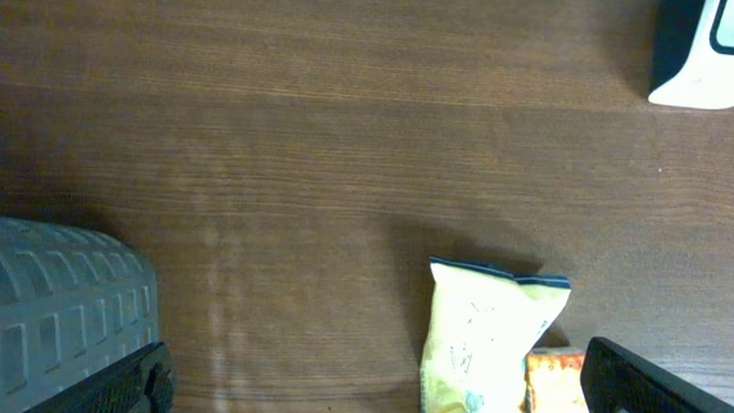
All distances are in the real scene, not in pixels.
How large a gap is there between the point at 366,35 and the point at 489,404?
33.5 cm

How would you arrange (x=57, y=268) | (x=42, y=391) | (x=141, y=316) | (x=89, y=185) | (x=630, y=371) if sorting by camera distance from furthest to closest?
(x=89, y=185) → (x=141, y=316) → (x=57, y=268) → (x=42, y=391) → (x=630, y=371)

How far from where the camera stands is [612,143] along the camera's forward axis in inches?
15.28

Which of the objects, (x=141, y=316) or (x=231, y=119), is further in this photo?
(x=231, y=119)

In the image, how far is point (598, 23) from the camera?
39.3 centimetres

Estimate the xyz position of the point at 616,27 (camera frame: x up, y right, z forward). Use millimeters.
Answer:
(173, 241, 394)

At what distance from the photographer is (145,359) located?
85mm

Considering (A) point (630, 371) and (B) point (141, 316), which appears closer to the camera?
(A) point (630, 371)

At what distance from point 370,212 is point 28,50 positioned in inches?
12.86

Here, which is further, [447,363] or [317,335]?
[317,335]

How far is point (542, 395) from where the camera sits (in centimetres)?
34.5

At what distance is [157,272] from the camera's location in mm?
365

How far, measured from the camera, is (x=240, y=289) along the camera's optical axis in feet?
1.21

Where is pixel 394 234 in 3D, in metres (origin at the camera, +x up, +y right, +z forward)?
(-0.025, 0.025, 0.375)

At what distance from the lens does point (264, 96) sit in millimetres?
377

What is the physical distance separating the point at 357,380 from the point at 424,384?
59mm

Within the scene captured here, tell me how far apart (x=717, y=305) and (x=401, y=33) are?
400mm

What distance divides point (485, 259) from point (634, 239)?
14.7cm

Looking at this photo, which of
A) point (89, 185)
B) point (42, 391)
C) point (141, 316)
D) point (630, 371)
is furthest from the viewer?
point (89, 185)

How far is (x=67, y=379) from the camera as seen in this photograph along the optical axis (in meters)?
0.21

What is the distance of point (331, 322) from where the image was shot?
14.53 inches

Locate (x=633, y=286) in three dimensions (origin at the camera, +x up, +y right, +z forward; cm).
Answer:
(-7.6, 25.3, 38.2)

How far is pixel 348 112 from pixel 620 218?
27.5 centimetres
